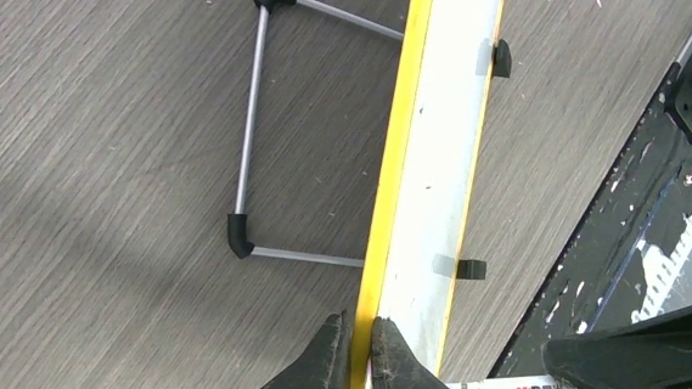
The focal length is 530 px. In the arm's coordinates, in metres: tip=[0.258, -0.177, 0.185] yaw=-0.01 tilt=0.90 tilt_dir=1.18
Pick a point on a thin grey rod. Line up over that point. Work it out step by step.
Thin grey rod: at (307, 1)
Going straight down, the gripper lands at: (234, 279)
Gap right in the picture ≈ 0.043 m
Gap up in the picture ≈ 0.163 m
Picture right, in the arm's axes = (cos(yaw), sin(yaw)) = (cos(-0.01), sin(-0.01)) = (1.000, -0.010)
Picture up, in the arm's axes = (-sin(yaw), cos(yaw)) = (0.010, 1.000)
Move = gap right × picture right + gap up × picture up = 0.043 × (1.000, -0.010) + 0.163 × (0.010, 1.000) = (0.045, 0.163) m
New position = tip + move = (0.258, -0.177) + (0.045, 0.163) = (0.303, -0.014) m
Distance to move = √(0.045² + 0.163²) = 0.169 m
Already lined up (within 0.02 m)? 0.169 ≥ 0.02, so no
